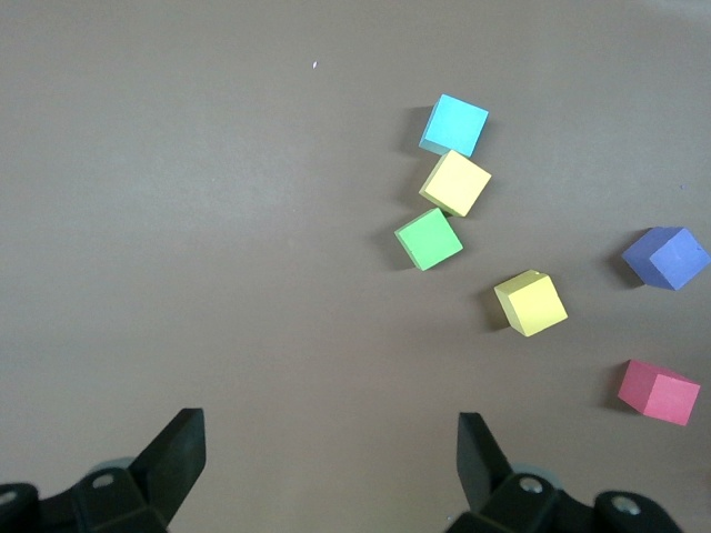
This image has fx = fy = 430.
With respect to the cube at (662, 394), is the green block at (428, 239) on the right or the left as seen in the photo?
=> left
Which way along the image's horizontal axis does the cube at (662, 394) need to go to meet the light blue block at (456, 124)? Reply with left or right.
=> left
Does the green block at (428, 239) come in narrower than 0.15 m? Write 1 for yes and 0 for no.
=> 1
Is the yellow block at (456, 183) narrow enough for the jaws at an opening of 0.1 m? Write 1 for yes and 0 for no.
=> 1
